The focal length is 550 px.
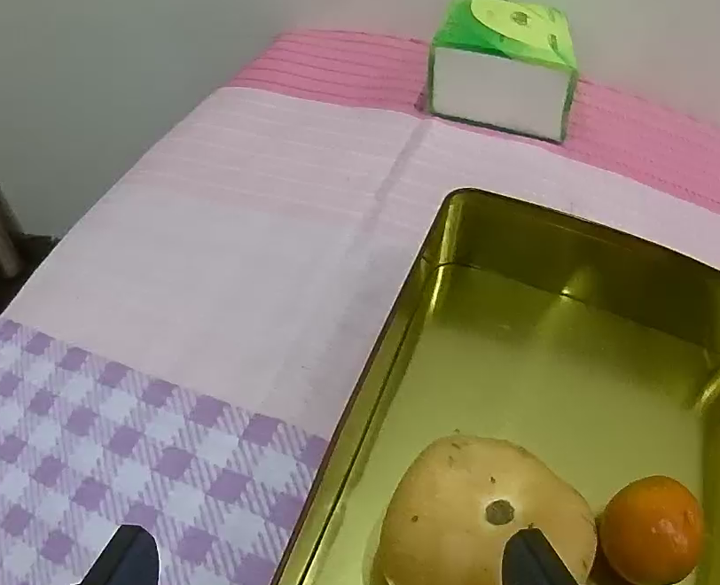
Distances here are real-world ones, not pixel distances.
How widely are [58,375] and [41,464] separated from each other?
0.150 ft

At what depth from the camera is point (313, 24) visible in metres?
0.483

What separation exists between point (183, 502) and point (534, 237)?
0.185m

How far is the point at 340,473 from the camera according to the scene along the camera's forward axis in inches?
6.64

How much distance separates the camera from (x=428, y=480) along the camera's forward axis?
0.148 meters

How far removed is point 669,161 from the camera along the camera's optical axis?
0.354 m

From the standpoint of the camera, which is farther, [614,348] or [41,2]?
[41,2]

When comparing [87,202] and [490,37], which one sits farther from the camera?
[87,202]

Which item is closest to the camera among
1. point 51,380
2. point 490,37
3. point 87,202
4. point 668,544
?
point 668,544

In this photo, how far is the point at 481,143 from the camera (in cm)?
34.7

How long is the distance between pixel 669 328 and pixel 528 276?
7.8 cm

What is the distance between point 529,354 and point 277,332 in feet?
0.368

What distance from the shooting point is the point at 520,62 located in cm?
32.0

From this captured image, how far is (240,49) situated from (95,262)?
351 millimetres

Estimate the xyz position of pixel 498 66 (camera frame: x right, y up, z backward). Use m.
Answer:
(0.090, 0.150, -0.327)

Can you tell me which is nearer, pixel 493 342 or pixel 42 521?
pixel 42 521

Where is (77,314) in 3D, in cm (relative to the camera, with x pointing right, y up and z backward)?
(-14.1, -0.7, -24.8)

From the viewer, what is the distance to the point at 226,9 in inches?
19.40

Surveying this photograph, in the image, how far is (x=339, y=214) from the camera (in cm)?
29.3

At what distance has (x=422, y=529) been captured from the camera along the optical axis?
0.448 feet

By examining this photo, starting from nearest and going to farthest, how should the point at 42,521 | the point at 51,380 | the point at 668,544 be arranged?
the point at 668,544, the point at 42,521, the point at 51,380

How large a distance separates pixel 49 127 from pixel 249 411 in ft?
2.345

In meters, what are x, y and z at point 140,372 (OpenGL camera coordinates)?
(-0.097, -0.033, -0.225)
